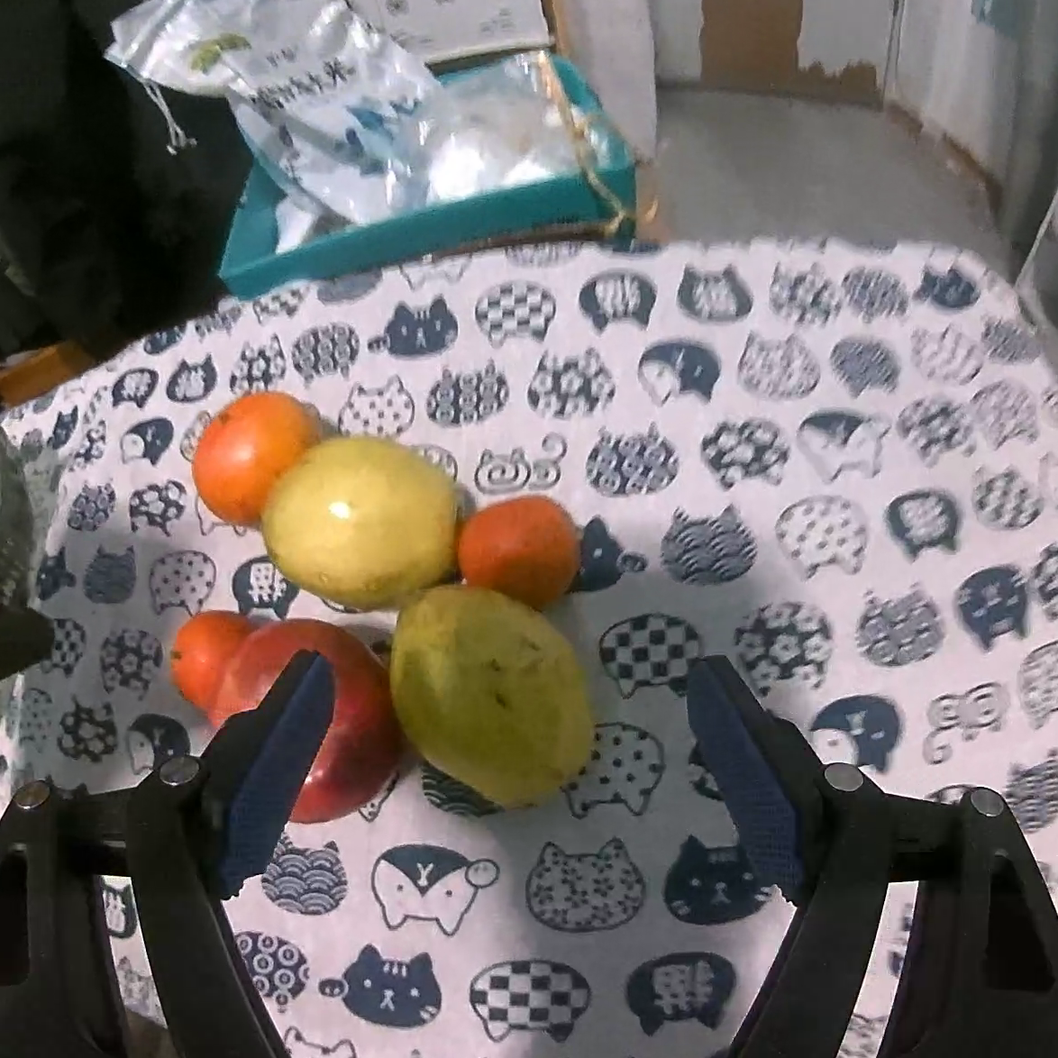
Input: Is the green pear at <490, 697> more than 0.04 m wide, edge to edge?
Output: Yes
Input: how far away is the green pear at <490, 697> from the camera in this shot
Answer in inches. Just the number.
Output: 6.0
